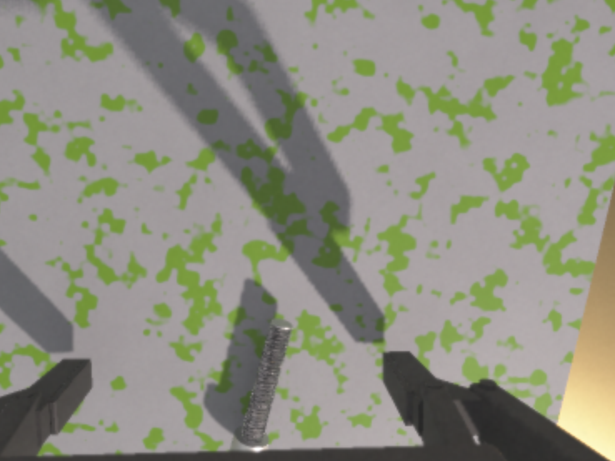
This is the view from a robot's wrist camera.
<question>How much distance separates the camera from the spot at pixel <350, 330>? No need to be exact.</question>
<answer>18 centimeters.</answer>
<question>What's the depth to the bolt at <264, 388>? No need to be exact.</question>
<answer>17 centimeters.</answer>
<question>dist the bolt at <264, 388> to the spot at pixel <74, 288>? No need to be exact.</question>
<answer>7 centimeters.</answer>
